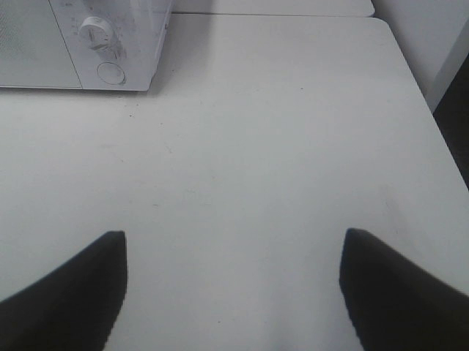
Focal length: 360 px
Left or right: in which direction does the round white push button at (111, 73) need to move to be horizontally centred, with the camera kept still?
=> right
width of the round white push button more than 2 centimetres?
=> yes
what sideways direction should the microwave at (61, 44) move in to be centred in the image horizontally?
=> right
